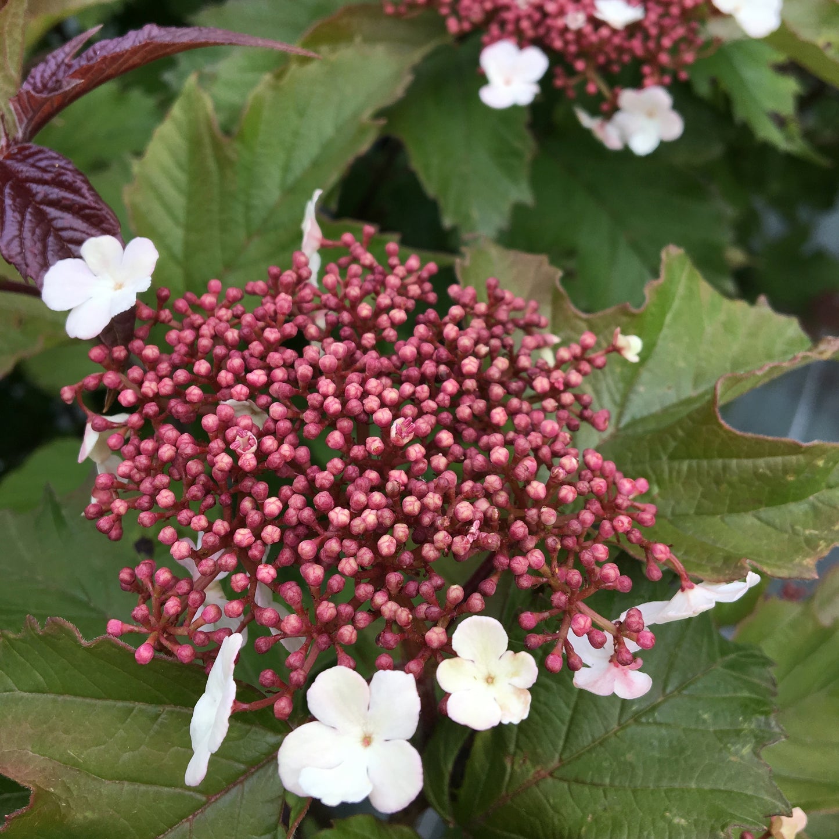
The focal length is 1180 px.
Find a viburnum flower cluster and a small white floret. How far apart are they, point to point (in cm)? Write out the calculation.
Viburnum flower cluster: pixel (369, 506), depth ≈ 15.7 cm
Small white floret: pixel (99, 283), depth ≈ 17.0 cm
Offset in the image plane ≈ 5.1 cm
Depth offset = 17.0 - 15.7 = 1.3 cm
Straight-line distance = sqrt(offset in the image plane^2 + depth offset^2) = sqrt(5.1^2 + 1.3^2) = 5.3 cm
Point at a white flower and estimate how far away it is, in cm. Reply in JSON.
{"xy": [212, 710], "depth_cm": 15.0}
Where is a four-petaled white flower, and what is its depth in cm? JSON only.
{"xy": [356, 742], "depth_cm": 15.0}
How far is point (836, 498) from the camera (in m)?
0.174
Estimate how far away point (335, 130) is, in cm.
23.1
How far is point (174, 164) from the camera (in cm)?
22.4
